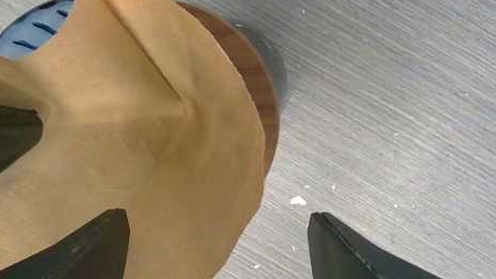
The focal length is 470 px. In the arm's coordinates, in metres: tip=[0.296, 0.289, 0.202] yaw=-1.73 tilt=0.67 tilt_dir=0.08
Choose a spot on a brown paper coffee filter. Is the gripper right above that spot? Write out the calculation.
Brown paper coffee filter: at (149, 148)
Spot straight below the gripper: (215, 220)
Error right in the image ≈ -0.023 m
Error up in the image ≈ 0.022 m
Image right, in the arm's axes = (cos(yaw), sin(yaw)) = (cos(-1.73), sin(-1.73)) = (-0.159, -0.987)
Image up, in the arm's axes = (-sin(yaw), cos(yaw)) = (0.987, -0.159)
Move = error right × image right + error up × image up = -0.023 × (-0.159, -0.987) + 0.022 × (0.987, -0.159) = (0.025, 0.019) m
Target = tip + move = (0.296, 0.289) + (0.025, 0.019) = (0.321, 0.308) m
Distance to move = √(0.025² + 0.019²) = 0.031 m
Lined up (within 0.02 m)? 0.031 ≥ 0.02, so no
